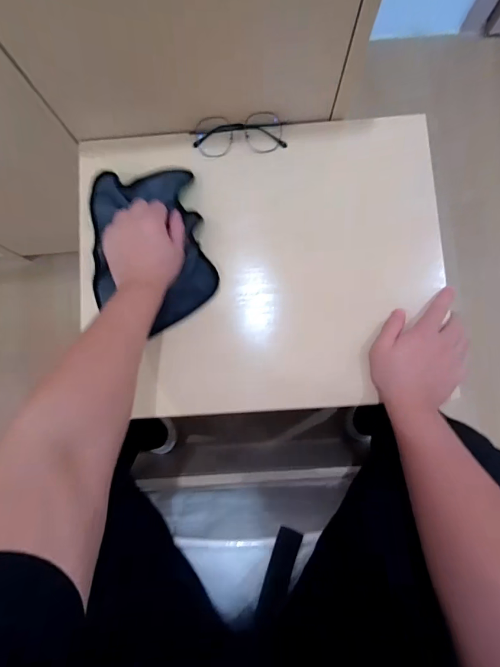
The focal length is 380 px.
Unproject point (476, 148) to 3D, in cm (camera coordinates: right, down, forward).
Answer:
(68.5, -56.1, 113.5)

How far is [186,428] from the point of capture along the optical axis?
967 millimetres

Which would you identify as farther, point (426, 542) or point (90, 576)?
point (426, 542)

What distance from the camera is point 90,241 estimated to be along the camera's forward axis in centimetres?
52.7

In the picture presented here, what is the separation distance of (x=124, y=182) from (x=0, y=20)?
0.195 metres

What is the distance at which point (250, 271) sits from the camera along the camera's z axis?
0.521 metres

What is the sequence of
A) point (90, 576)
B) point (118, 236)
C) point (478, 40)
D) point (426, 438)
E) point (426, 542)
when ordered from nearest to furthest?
point (90, 576)
point (426, 542)
point (426, 438)
point (118, 236)
point (478, 40)

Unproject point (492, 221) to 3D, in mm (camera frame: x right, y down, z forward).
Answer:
(748, -348, 1160)

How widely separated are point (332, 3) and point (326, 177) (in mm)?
190

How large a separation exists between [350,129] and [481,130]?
0.865 metres

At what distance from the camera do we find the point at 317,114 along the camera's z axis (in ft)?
1.710

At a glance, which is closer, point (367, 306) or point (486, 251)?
point (367, 306)

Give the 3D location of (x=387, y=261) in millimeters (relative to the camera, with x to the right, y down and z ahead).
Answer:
(187, -98, 512)

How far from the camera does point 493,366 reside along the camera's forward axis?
1.193m

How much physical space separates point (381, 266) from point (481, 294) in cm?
91.7

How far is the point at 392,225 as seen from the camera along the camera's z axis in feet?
1.685

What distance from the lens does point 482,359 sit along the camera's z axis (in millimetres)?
1229

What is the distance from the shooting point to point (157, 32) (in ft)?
1.433

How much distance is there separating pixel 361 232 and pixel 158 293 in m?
0.287

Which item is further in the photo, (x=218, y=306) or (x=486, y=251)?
(x=486, y=251)

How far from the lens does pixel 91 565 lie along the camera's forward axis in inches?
10.43

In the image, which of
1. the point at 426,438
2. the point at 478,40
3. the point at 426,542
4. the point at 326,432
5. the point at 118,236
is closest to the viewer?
the point at 426,542

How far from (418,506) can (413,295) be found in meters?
0.261
